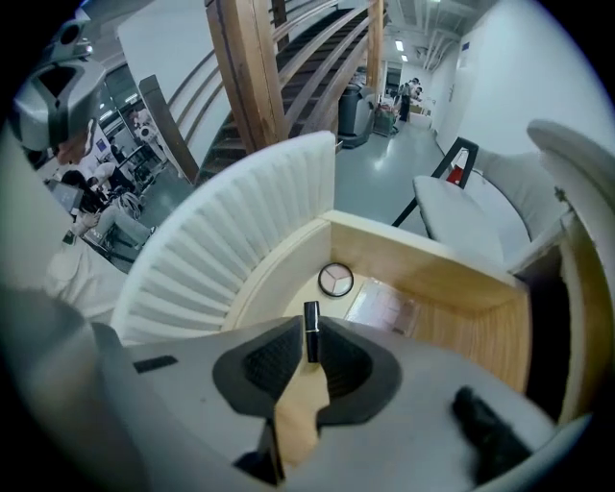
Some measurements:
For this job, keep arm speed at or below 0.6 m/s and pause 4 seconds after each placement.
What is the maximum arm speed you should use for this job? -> The maximum arm speed for this job is 0.6 m/s.
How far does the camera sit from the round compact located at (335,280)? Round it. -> Depth: 20cm.
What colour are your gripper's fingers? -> Black
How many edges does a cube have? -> Twelve edges
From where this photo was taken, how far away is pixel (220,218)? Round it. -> Approximately 7cm.
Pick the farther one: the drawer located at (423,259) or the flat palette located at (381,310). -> The flat palette sits farther back.
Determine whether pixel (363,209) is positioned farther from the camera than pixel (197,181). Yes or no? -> No
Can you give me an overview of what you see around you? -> I'm looking down past my gripper at an open compartment holding a round item and a flat rectangular one. Behind it is a large indoor workspace with a staircase, a chair and some equipment. A few people can be seen in the background.
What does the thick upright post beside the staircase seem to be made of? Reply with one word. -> Wood
